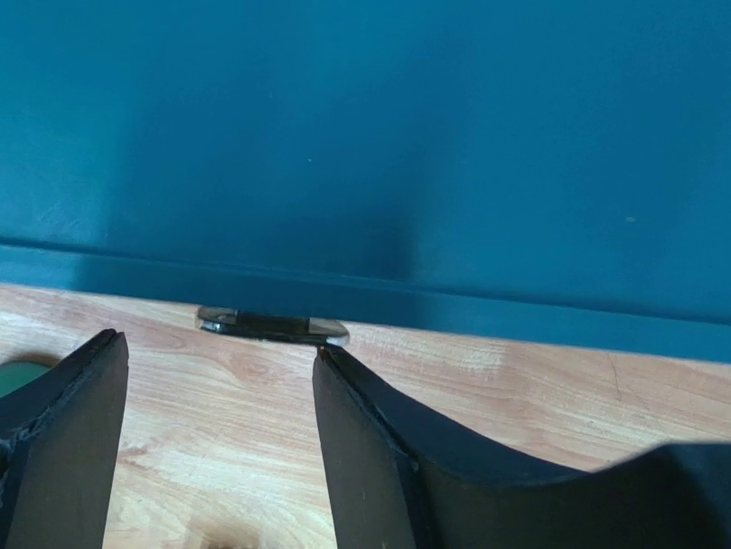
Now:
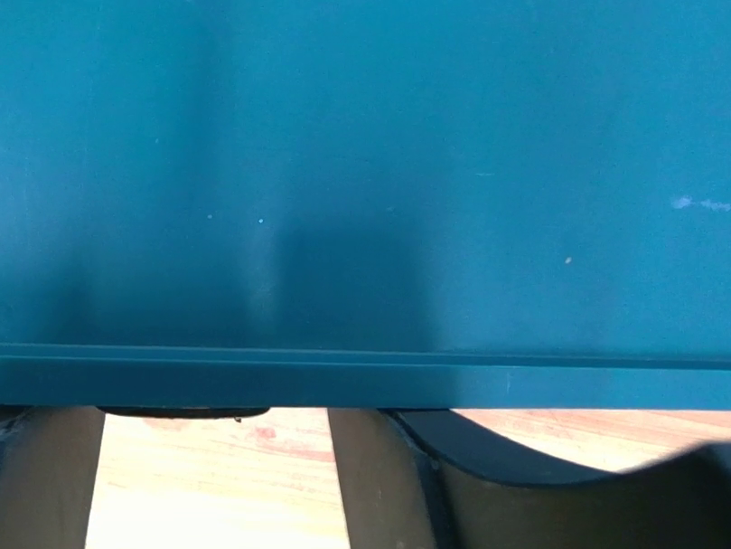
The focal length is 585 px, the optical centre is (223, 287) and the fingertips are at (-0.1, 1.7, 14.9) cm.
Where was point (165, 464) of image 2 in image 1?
[250, 415]
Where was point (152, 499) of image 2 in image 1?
[235, 447]
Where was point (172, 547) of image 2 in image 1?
[251, 494]
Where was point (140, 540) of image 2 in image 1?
[222, 485]
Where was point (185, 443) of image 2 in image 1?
[269, 397]
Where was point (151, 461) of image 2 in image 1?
[236, 412]
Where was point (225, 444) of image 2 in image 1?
[307, 402]
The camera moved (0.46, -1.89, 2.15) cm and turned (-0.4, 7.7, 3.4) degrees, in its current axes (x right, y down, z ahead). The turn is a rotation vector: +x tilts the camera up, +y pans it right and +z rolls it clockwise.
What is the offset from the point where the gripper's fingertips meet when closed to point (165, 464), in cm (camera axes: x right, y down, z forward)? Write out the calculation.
In image 1: (250, 415)
Lens distortion: small
Corrected for the turn = (250, 415) rotated by (0.4, -7.7, -3.4) degrees = (179, 411)
Shift in y = 411 - 464 = -53 px
Pixels from centre = 411 - 287 = 124 px
Depth = (focal length * move down - pixels from centre * move ahead) / shift = (585 * (-1.89) - 124 * 2.15) / (-53) = (-1105.65 - 266.6) / (-53) = -1372.25 / (-53) = 25.9 cm
Right of the camera = (x - centre x) * depth / focal length = (165 - 223) * 25.9 / 585 = -2.6 cm
Down from the camera = (y - centre y) * depth / focal length = (464 - 287) * 25.9 / 585 = 7.8 cm
Offset = (right, down, depth) - fingertips = (-2.6, 7.8, 25.9) - (-0.1, 1.7, 14.9) = (-2.5, 6.1, 11.0) cm
Between the fingers? no
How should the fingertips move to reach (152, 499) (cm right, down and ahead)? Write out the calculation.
In image 1: (235, 447)
Lens distortion: small
Corrected for the turn = (235, 447) rotated by (0.4, -7.7, -3.4) degrees = (166, 445)
Shift in y = 445 - 499 = -54 px
Pixels from centre = 445 - 287 = 158 px
Depth = (focal length * move down - pixels from centre * move ahead) / shift = (585 * (-1.89) - 158 * 2.15) / (-54) = (-1105.65 - 339.7) / (-54) = -1445.35 / (-54) = 26.8 cm
Right of the camera = (x - centre x) * depth / focal length = (152 - 223) * 26.8 / 585 = -3.3 cm
Down from the camera = (y - centre y) * depth / focal length = (499 - 287) * 26.8 / 585 = 9.7 cm
Offset = (right, down, depth) - fingertips = (-3.3, 9.7, 26.8) - (-0.1, 1.7, 14.9) = (-3.2, 8.0, 11.9) cm
Between the fingers? no
